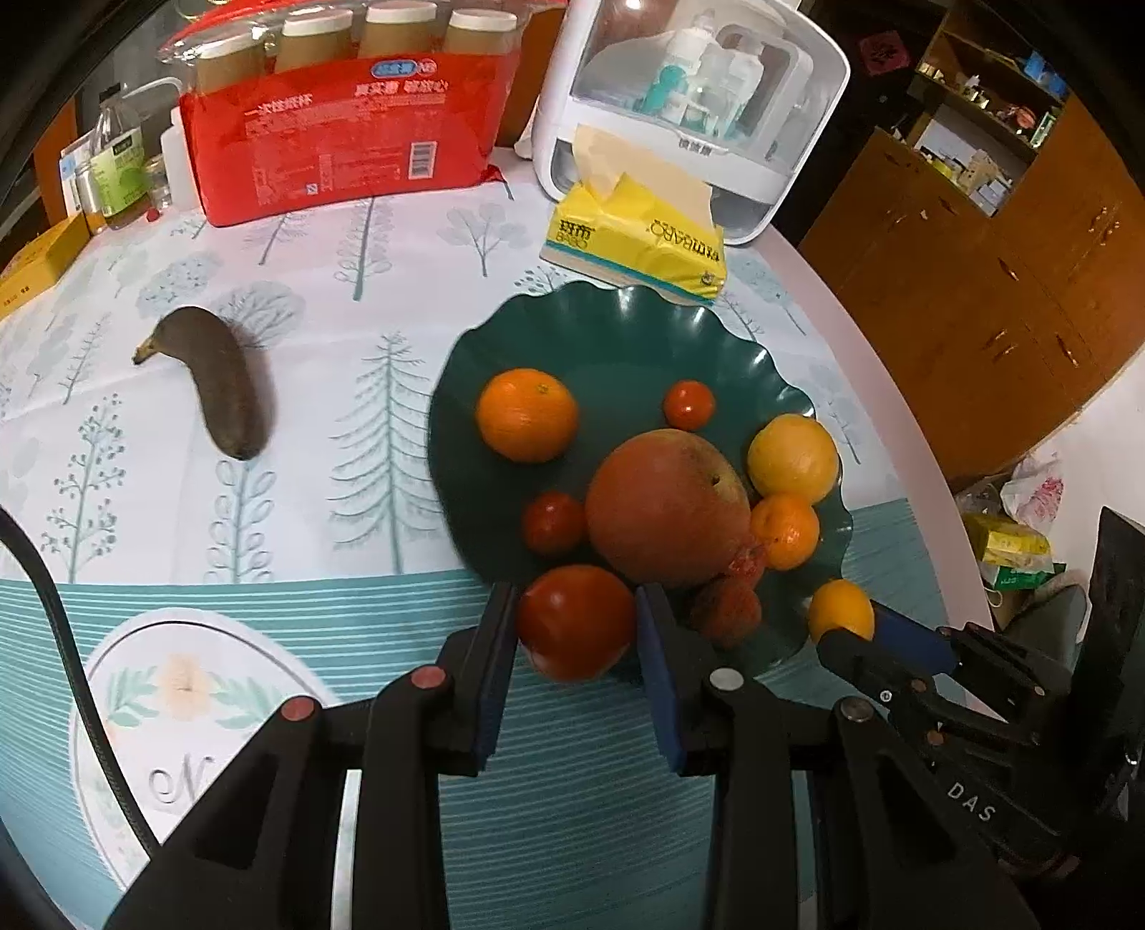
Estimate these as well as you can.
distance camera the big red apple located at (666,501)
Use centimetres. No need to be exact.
16 centimetres
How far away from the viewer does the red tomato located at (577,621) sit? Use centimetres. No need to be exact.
11 centimetres
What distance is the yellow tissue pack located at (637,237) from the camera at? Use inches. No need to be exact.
11 inches
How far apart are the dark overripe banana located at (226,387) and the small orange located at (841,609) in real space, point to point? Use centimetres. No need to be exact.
30 centimetres
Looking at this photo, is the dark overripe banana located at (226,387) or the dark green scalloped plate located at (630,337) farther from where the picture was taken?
the dark green scalloped plate
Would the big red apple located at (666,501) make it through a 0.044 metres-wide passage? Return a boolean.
false
